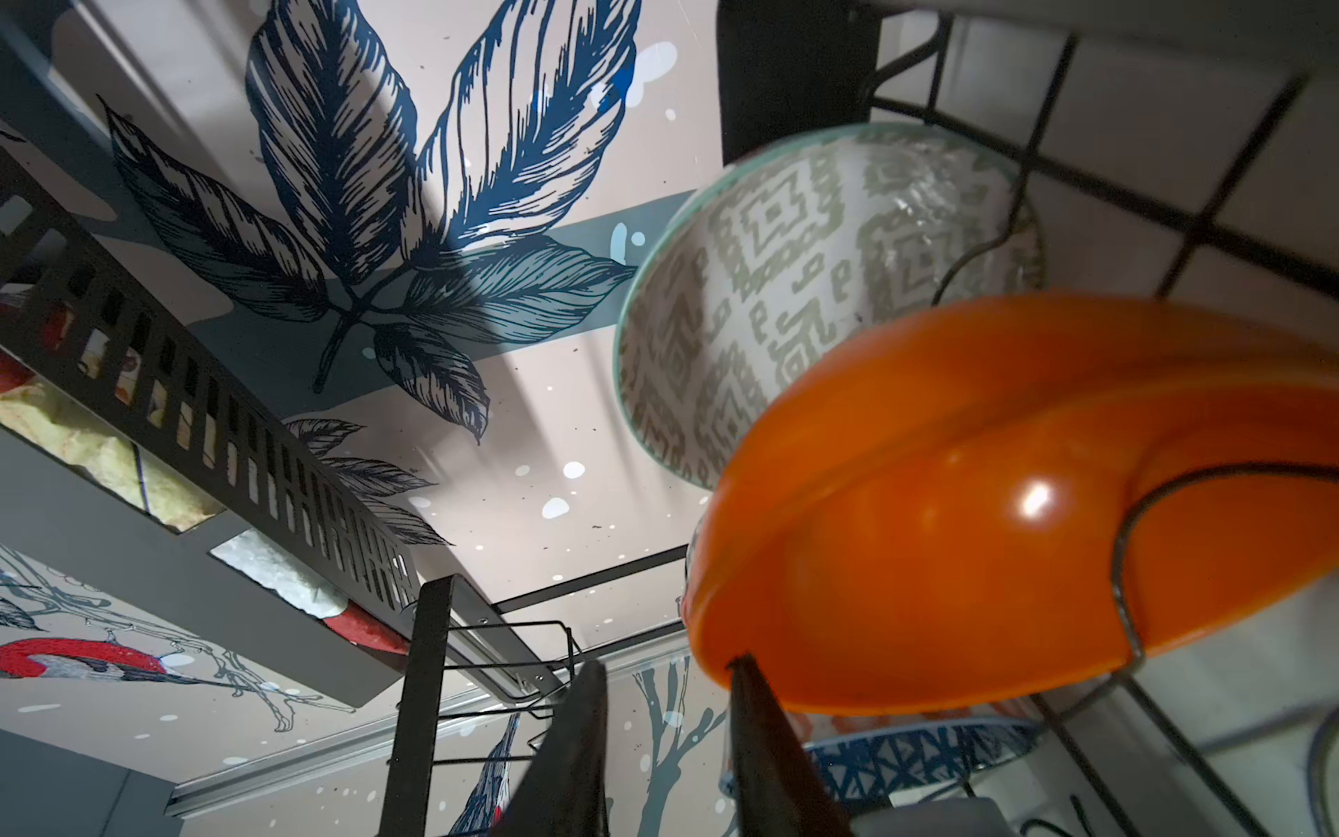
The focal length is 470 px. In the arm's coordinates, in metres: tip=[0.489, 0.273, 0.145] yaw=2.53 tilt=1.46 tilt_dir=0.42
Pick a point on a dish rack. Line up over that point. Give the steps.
Dish rack: pixel (797, 50)
Going straight down, the gripper lands at: (1194, 550)
Offset right in the image ≈ -0.137 m
Offset up in the image ≈ -0.025 m, after correcting for the viewing angle (in raw pixels, the point is above the landing spot)
Image right, in the arm's axes = (cos(yaw), sin(yaw)) = (cos(2.53), sin(2.53)) = (-0.819, 0.574)
Image up, in the arm's axes = (-sin(yaw), cos(yaw)) = (-0.574, -0.819)
Move = offset right * image right + offset up * image up = -0.137 * (-0.819, 0.574) + (-0.025) * (-0.574, -0.819) = (0.127, -0.058) m
Goal = tip + move = (0.489, 0.273) + (0.127, -0.058) = (0.616, 0.215) m
Length of the move = sqrt(0.127^2 + (-0.058)^2) = 0.140 m
Lined up to begin with (within 0.02 m)? 0.140 >= 0.02, so no
